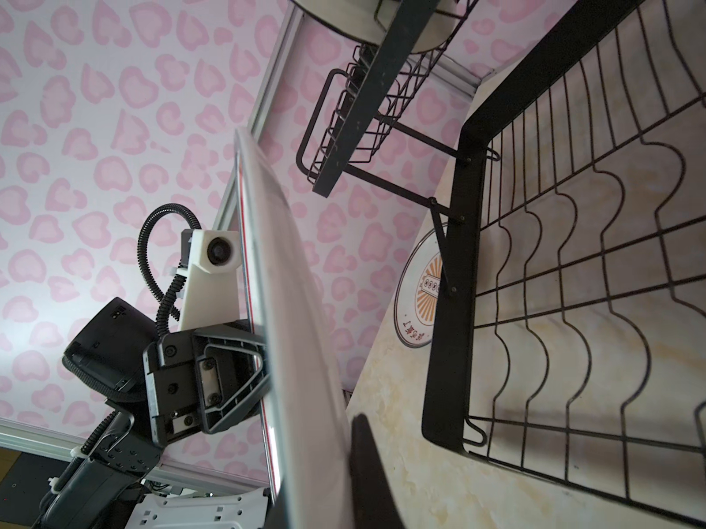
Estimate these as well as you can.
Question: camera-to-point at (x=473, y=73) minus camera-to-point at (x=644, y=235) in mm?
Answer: Depth difference is 424 mm.

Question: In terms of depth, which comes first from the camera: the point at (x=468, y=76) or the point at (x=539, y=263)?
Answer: Pretty sure it's the point at (x=539, y=263).

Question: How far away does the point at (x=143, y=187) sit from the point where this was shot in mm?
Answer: I'd say 594 mm.

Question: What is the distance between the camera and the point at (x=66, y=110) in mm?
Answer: 542 mm.

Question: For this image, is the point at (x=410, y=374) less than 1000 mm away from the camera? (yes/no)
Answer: Yes.

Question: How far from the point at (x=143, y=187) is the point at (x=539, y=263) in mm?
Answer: Roughly 706 mm.

